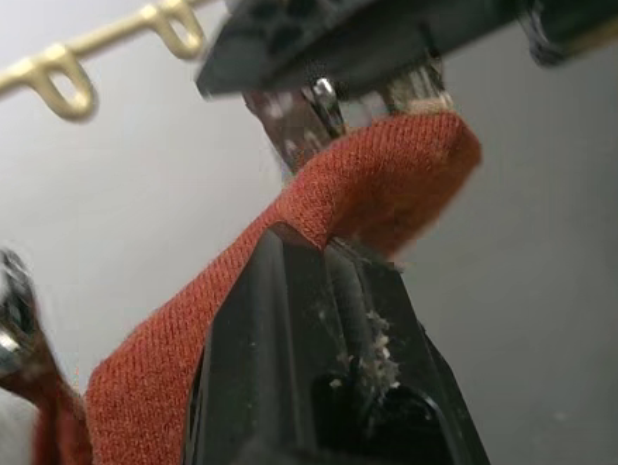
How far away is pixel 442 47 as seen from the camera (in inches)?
5.44

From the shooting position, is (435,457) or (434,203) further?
(434,203)

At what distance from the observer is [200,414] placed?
6.8cm

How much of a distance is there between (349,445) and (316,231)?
0.045m

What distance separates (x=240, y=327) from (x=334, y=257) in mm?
21

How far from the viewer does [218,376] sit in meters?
0.069

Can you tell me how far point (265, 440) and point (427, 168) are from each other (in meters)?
0.076

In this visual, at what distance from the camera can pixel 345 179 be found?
0.111 m

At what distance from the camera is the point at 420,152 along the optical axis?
11.7 centimetres

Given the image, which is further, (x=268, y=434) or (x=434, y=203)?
(x=434, y=203)

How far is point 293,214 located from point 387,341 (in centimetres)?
4.0

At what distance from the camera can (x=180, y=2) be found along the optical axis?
179 millimetres

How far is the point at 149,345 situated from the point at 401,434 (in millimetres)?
52

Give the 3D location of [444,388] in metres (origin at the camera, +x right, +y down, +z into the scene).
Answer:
(0.016, 0.018, 0.067)

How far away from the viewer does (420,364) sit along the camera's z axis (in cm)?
6.8

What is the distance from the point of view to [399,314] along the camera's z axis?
7.4 cm

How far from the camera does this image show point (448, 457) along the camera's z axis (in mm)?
62

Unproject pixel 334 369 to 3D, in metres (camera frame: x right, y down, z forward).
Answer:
(0.003, 0.016, 0.065)

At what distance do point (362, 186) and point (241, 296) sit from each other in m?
0.044

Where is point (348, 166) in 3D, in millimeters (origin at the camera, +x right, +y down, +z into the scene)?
(8, -13, 112)
